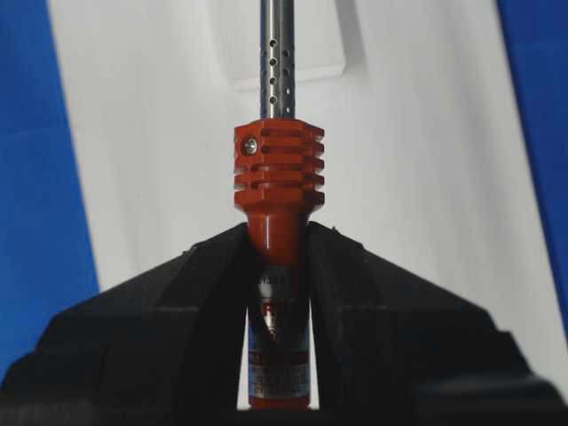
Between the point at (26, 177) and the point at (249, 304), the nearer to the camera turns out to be the point at (249, 304).
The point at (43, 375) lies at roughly 7.0cm from the camera.
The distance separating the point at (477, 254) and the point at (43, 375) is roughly 24.5cm.
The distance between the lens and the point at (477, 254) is 28.1cm.
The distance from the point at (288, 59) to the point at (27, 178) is 18.2cm.
